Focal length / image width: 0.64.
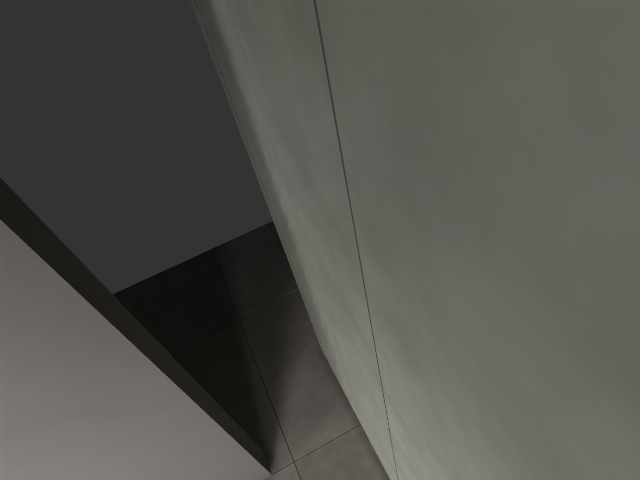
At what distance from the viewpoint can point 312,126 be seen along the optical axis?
437mm

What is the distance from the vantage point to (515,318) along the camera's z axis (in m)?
0.229

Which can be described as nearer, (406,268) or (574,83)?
(574,83)

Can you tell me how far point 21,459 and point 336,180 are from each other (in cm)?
106.4

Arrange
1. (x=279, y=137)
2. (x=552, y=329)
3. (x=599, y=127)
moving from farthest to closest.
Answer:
(x=279, y=137)
(x=552, y=329)
(x=599, y=127)

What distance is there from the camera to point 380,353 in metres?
0.647

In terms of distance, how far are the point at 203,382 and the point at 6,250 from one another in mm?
1568

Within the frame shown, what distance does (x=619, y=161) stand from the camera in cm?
13.0

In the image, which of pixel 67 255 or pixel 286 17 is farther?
pixel 67 255

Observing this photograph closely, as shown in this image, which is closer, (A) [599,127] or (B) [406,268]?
(A) [599,127]

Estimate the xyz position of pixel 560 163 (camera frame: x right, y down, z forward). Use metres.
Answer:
(0.088, -0.028, 0.152)

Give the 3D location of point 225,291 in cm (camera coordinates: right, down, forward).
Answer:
(-54.7, 29.8, 241.0)

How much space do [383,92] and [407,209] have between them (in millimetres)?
86

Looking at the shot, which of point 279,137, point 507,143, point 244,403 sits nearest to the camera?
point 507,143

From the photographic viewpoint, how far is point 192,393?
45.35 inches

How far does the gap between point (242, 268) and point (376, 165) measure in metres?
2.256

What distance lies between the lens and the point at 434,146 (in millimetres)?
229

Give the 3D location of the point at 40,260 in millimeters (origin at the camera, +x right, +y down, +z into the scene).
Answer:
(-456, 33, 679)

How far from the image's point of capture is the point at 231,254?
2.599m

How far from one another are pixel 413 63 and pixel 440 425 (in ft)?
1.410

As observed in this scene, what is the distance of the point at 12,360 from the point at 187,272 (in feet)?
5.898

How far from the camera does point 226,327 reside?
7.360ft

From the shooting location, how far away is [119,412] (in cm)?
102.1
